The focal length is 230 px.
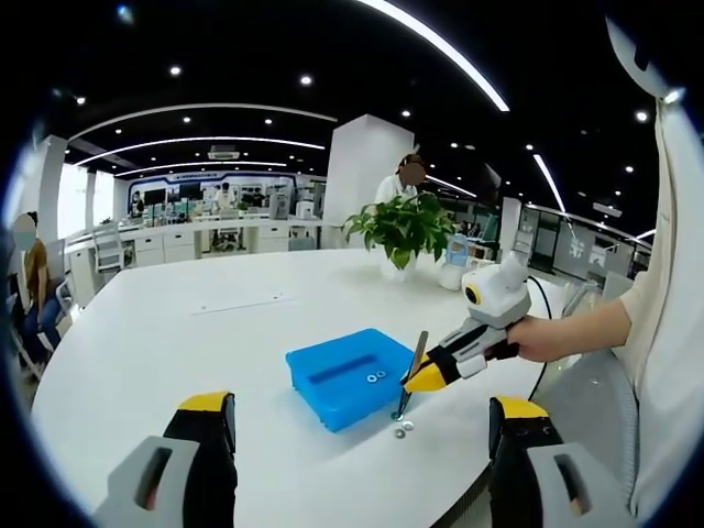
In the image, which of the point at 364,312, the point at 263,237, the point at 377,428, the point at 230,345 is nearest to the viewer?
the point at 377,428

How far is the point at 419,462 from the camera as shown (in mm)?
203

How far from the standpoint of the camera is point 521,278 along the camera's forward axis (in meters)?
0.214

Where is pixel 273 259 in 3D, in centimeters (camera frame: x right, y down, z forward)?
(-41.5, -11.8, 98.5)

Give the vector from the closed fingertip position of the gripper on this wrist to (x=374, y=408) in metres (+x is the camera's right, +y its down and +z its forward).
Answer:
(0.009, 0.104, 0.160)

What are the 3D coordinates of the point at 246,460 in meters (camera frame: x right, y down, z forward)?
(-0.130, 0.192, 0.175)

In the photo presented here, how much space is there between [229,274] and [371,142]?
276.8cm

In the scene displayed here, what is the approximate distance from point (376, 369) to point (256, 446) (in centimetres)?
22.6

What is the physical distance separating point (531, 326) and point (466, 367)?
0.306 ft

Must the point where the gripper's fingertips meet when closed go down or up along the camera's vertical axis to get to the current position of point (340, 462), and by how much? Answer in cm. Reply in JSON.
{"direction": "down", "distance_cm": 13.7}

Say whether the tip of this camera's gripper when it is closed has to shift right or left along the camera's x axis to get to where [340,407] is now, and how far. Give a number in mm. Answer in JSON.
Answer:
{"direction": "left", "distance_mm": 30}

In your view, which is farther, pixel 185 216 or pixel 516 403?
pixel 185 216

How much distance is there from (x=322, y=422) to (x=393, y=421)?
92 mm

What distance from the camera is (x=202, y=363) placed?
30.4cm

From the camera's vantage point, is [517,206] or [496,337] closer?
[496,337]

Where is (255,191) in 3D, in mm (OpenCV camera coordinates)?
(-2743, -2337, 5007)

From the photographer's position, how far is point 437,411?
0.932ft

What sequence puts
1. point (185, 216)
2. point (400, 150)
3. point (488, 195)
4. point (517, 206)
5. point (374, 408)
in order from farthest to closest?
point (517, 206) > point (185, 216) > point (400, 150) > point (488, 195) > point (374, 408)

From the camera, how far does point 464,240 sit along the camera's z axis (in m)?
0.774

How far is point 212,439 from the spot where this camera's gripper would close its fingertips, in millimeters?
84

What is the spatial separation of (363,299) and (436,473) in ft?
1.663

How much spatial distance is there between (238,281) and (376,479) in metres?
0.689

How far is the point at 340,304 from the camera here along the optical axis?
1.995ft

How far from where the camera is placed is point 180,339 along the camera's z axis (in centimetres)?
34.3

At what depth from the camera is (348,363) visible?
36.8 centimetres

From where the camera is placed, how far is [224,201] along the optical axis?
4149 millimetres
